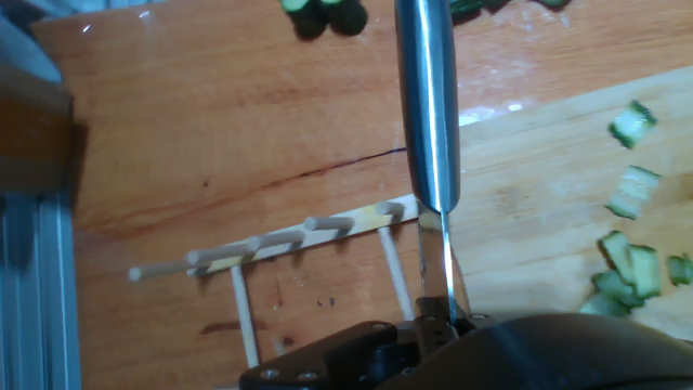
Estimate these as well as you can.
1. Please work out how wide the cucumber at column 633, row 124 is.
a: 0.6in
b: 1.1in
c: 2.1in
b
